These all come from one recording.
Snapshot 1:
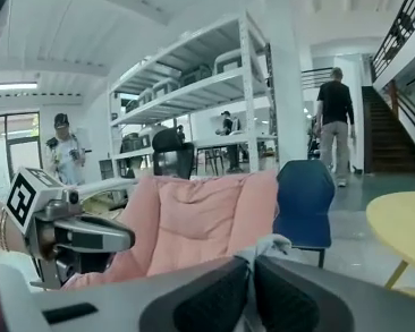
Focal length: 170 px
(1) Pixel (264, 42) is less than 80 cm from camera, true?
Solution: No
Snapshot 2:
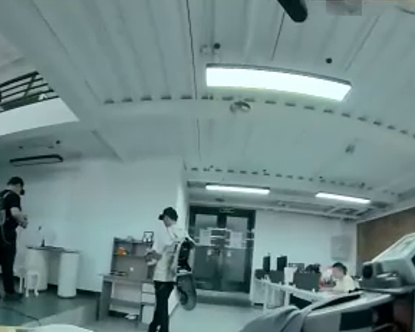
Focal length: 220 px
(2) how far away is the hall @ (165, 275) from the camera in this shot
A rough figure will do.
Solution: 218 cm
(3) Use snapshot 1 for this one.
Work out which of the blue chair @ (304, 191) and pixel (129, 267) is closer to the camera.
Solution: Pixel (129, 267)
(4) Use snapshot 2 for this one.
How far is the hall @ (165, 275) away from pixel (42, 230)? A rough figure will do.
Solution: 276 cm
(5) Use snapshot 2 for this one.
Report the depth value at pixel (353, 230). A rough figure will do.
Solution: 488 cm
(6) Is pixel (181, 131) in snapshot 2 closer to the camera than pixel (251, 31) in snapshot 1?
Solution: No
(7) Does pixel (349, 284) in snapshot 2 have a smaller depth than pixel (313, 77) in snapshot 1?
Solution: Yes
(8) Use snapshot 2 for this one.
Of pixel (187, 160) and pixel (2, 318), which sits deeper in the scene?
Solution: Pixel (187, 160)
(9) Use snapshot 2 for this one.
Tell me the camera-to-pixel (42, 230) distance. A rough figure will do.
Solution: 317 cm
